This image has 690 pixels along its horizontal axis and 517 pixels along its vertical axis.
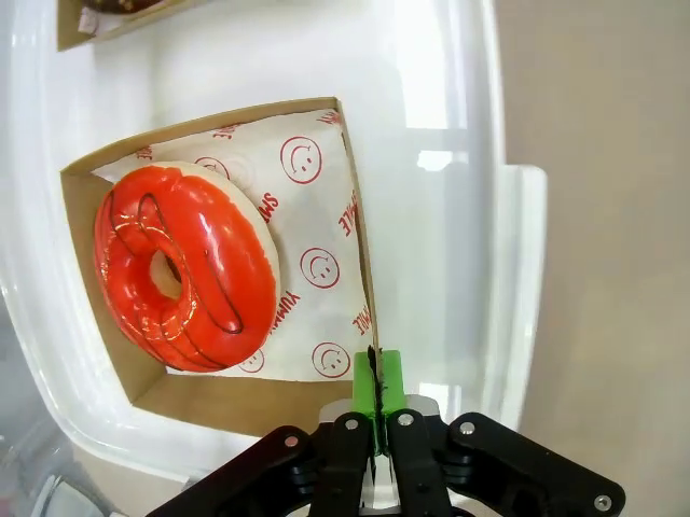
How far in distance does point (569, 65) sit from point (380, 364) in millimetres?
150

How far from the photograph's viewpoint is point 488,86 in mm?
127

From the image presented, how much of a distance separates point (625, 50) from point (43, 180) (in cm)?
32.0

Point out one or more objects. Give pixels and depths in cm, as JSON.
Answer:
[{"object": "paper liner", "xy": [313, 193], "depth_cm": 16.2}, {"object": "brown carton", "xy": [216, 400], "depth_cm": 18.6}, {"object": "red donut", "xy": [184, 279], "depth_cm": 14.7}]

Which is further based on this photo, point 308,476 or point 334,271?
point 334,271

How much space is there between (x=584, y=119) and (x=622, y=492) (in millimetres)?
147

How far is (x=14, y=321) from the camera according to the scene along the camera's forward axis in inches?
7.66

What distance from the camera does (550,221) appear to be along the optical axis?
0.516 ft

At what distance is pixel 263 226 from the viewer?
0.15 metres

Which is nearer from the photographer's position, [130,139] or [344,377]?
[130,139]

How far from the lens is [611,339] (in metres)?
0.17

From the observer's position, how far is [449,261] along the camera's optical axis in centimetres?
16.2

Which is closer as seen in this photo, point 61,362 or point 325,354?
point 325,354

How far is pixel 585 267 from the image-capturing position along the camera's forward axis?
16.1 cm

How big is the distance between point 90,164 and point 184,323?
8.9 centimetres

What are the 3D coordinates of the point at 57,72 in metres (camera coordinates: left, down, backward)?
(0.162, -0.108, -0.160)

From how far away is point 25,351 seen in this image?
0.20 metres

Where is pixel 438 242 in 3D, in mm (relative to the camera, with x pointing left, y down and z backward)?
(-40, -9, -161)
